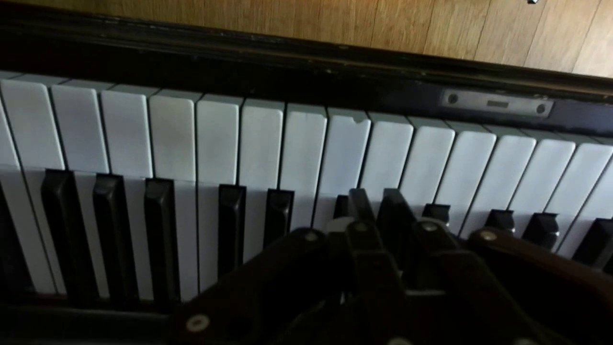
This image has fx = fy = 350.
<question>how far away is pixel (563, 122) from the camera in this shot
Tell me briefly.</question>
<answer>Somewhere near 0.210 meters.</answer>
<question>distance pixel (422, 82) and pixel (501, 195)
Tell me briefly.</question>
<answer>Around 0.083 meters, point to point.</answer>
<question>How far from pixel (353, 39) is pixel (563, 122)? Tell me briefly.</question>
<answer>Approximately 0.705 meters.</answer>
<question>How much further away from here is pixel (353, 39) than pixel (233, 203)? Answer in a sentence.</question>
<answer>I'd say 0.652 meters.</answer>
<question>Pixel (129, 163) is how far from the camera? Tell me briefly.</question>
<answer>Around 0.192 meters.</answer>
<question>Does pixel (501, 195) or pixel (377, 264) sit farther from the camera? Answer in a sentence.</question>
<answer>Pixel (501, 195) is the farther one.</answer>
